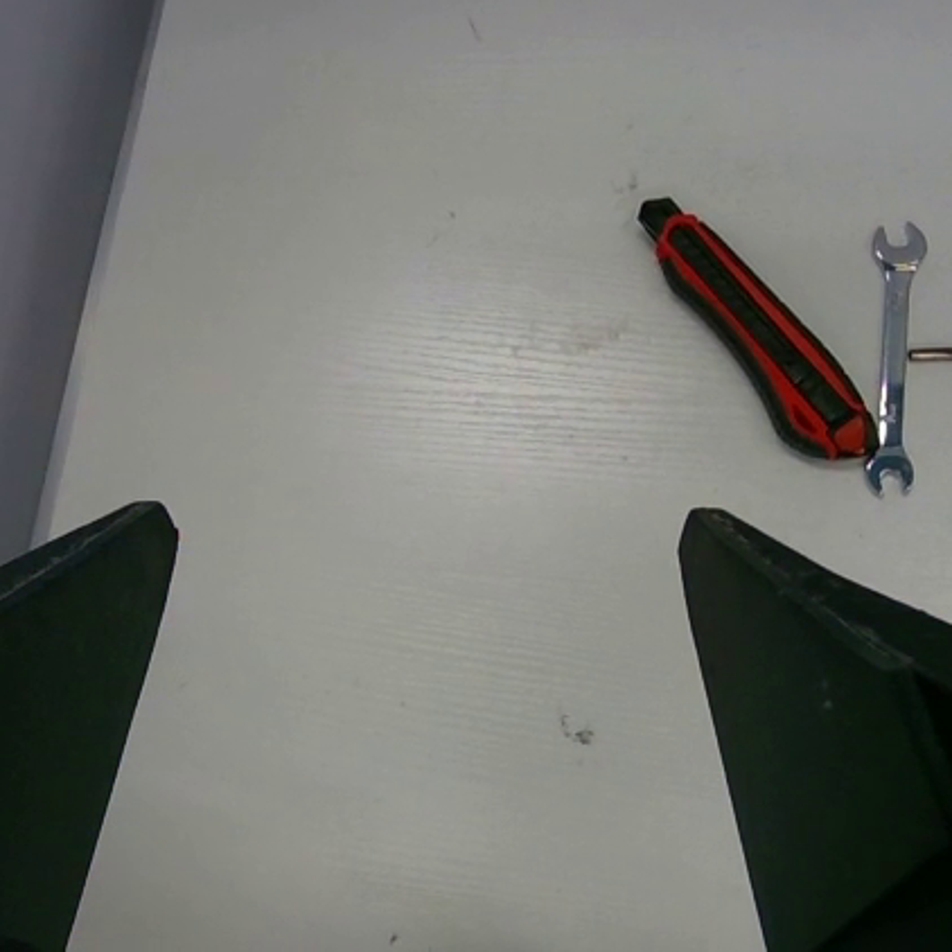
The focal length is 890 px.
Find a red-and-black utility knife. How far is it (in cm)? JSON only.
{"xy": [817, 411], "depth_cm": 39.9}
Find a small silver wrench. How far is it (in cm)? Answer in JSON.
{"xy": [898, 262], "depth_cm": 42.7}
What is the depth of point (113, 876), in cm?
41.4
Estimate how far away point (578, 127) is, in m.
0.471
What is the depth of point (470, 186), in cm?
47.3
